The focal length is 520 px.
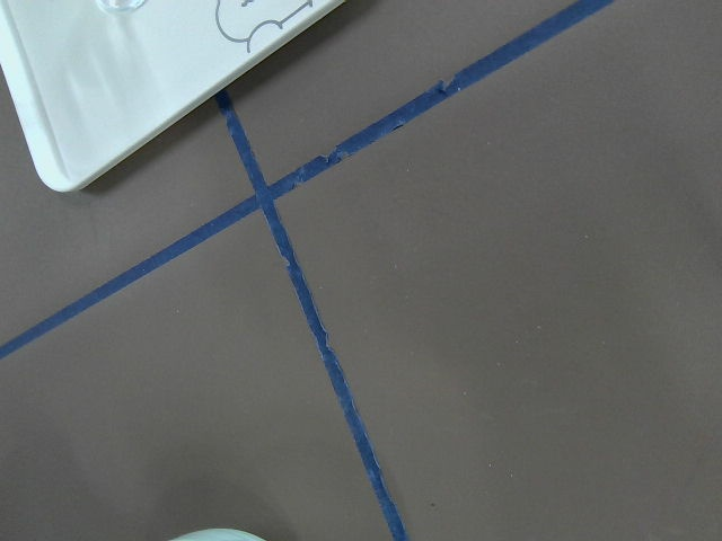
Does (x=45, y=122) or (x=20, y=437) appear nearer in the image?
(x=45, y=122)

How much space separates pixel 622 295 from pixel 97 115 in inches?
14.79

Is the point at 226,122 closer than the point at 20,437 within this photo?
Yes

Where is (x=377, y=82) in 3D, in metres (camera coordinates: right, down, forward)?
(0.009, -0.110, 0.307)

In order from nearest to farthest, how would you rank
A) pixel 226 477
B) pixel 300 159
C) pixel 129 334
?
pixel 300 159
pixel 226 477
pixel 129 334

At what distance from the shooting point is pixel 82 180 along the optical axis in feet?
1.267

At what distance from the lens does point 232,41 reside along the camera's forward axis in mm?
341

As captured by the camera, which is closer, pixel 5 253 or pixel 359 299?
pixel 359 299

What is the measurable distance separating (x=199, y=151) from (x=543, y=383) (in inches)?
10.43

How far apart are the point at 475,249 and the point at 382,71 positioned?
4.64 inches

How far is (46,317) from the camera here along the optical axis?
425mm

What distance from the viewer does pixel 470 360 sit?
0.963 feet

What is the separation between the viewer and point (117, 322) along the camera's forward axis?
39.5 cm

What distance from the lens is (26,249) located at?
1.413ft

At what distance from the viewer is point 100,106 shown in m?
0.388

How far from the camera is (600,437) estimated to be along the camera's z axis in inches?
10.62

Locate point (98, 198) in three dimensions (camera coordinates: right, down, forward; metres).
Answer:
(-0.201, -0.053, 0.397)

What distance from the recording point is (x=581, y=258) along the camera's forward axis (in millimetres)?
270

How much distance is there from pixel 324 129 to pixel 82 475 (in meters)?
0.335

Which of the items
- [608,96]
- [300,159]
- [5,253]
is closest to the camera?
[608,96]

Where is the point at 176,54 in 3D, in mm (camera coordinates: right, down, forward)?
(-128, -148, 360)

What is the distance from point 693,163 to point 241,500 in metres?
0.337

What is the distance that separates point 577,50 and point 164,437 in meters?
0.366
